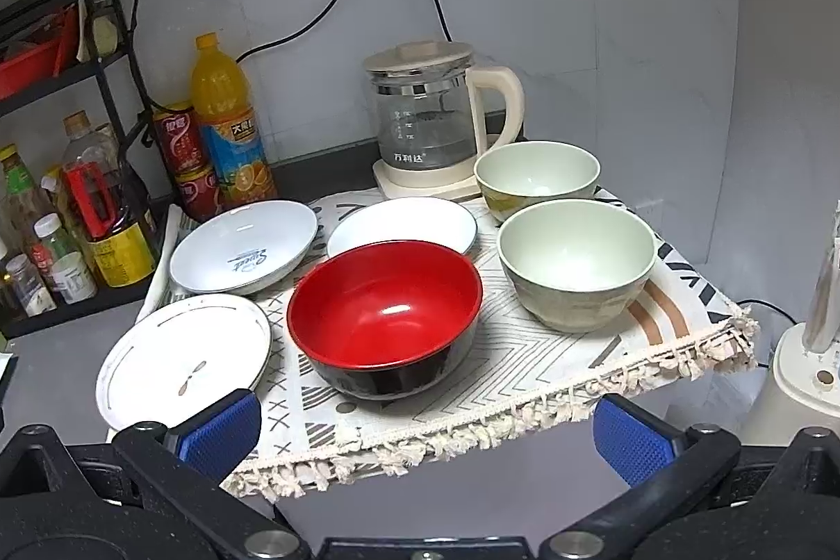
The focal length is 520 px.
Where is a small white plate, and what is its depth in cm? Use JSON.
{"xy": [404, 224], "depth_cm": 65.5}
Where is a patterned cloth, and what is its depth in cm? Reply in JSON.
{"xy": [550, 362], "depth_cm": 45.7}
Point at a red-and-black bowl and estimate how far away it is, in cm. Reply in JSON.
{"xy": [385, 317], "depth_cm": 50.3}
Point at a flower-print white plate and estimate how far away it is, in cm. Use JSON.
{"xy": [183, 353], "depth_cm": 51.6}
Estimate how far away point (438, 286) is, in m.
0.491
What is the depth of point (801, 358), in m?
0.695
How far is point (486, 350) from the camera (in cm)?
47.9
